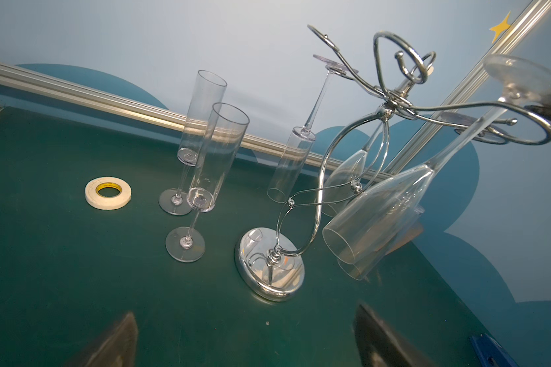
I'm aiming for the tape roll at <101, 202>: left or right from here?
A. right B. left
B.
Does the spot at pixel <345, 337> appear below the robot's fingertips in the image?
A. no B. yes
B.
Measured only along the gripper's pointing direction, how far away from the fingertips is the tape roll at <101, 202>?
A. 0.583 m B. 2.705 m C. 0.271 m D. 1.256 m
C.
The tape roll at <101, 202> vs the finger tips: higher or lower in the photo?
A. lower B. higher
B.
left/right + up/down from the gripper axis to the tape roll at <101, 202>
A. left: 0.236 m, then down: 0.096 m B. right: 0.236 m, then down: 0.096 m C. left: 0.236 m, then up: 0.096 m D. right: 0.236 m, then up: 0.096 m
A.
